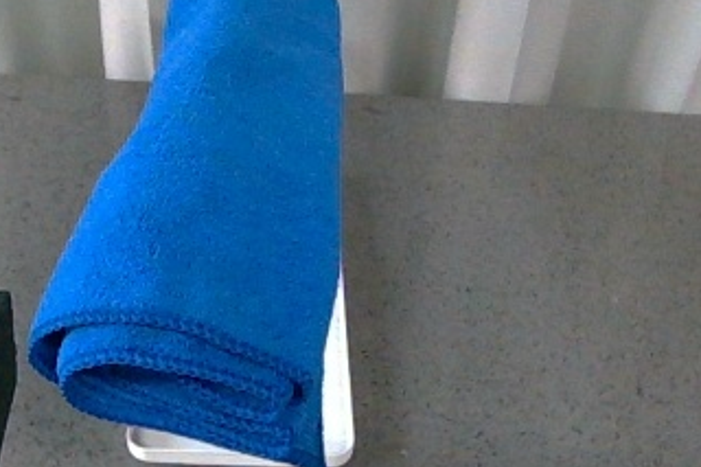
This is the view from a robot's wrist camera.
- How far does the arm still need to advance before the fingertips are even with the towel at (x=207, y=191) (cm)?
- 20.1 cm.
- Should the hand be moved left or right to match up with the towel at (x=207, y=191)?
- Left.
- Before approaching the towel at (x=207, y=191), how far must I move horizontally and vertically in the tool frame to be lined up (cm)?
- Left by 3.8 cm and down by 11.1 cm.
